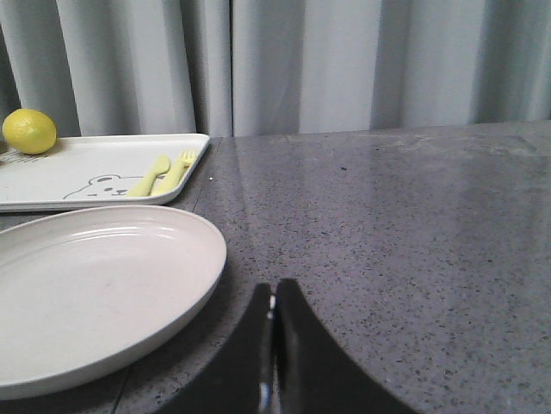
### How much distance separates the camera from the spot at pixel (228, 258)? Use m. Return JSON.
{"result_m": 0.34}

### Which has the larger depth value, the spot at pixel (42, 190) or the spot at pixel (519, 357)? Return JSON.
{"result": "spot at pixel (42, 190)"}

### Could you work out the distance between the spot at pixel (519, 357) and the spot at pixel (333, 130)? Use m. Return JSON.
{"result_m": 0.54}

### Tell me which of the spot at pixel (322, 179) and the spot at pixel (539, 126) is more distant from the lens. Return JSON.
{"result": "spot at pixel (539, 126)"}

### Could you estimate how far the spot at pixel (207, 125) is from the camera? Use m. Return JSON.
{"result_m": 0.72}

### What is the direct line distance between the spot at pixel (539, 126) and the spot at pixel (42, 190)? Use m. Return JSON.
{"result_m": 0.72}

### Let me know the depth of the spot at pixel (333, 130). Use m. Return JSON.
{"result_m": 0.72}

